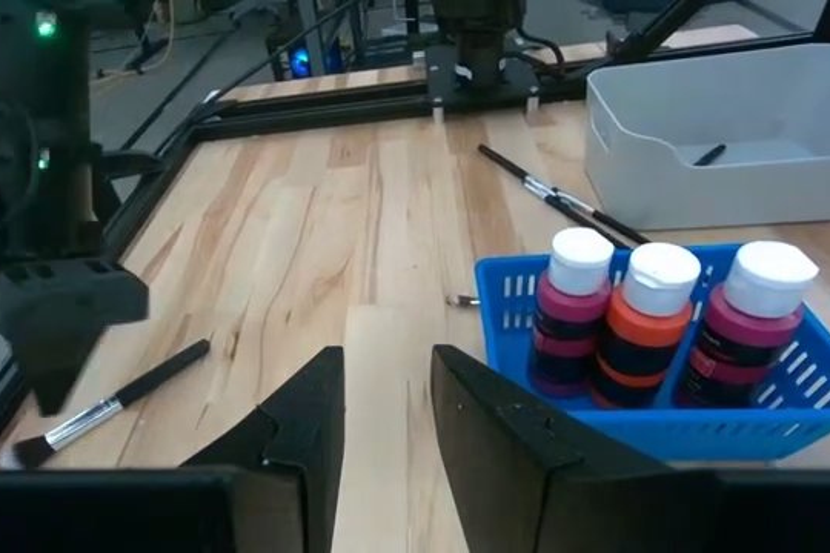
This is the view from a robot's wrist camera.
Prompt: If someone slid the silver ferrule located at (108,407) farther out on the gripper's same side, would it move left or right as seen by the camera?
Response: Left

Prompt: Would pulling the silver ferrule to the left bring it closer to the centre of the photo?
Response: No

